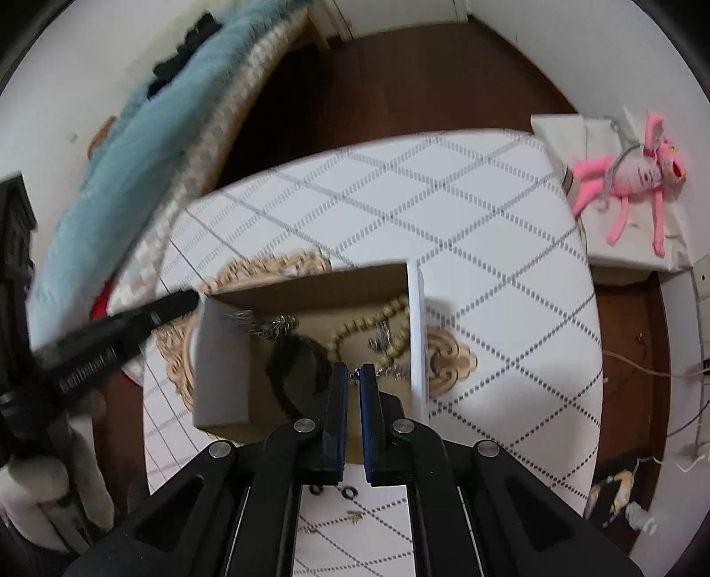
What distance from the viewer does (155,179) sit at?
0.395m

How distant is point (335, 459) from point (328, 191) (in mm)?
279

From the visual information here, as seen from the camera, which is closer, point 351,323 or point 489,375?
point 489,375

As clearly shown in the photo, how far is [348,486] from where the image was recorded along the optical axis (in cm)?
19.8

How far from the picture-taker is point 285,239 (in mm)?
290

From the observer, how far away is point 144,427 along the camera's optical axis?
0.305 metres

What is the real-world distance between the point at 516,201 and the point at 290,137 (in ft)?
3.746

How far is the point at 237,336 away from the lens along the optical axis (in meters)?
0.247

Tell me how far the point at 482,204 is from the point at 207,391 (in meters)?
0.297

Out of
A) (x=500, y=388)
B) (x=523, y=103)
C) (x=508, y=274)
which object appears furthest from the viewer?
(x=523, y=103)

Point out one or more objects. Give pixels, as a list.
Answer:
- white box (629,248)

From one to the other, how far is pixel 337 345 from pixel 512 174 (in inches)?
9.40

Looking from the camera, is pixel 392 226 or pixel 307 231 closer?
pixel 392 226

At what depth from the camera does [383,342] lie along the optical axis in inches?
8.57

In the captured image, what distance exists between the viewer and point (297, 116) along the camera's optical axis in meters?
1.089

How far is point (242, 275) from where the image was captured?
11.78 inches

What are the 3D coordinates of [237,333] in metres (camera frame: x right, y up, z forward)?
(-0.112, -0.031, 0.247)

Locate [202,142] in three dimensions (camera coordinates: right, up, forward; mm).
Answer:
(-351, 371, 486)
